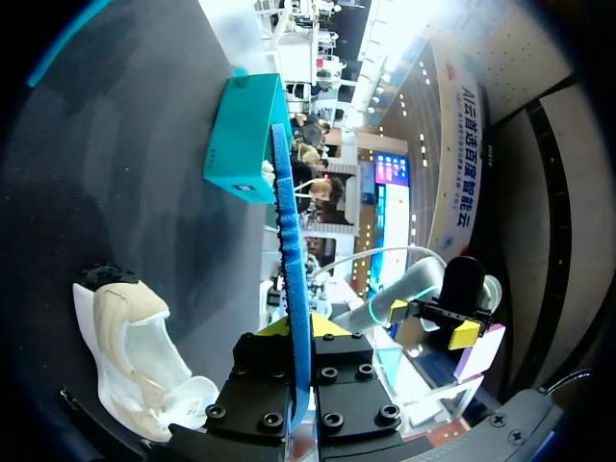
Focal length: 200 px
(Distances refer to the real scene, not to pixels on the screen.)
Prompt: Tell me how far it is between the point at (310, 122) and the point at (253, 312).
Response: approximately 2.92 meters

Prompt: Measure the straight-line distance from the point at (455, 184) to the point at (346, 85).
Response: approximately 4.50 meters

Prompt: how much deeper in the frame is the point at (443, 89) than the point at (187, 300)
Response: approximately 3.81 meters

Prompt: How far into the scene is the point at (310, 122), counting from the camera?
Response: approximately 2.87 meters

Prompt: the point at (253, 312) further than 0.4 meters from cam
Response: yes

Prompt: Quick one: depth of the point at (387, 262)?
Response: approximately 6.10 meters

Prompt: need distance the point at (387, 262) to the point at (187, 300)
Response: approximately 6.44 meters

